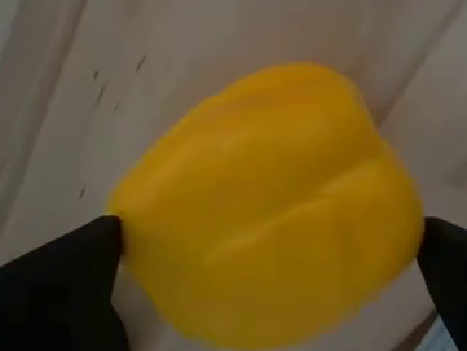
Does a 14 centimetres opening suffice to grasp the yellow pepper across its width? yes
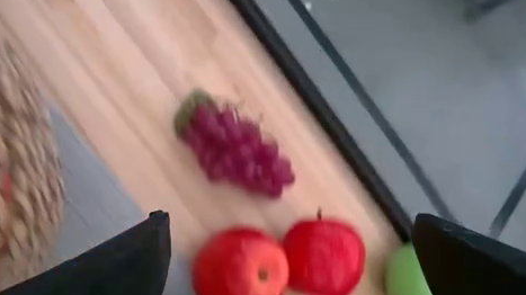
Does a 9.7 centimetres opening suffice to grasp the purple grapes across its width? yes
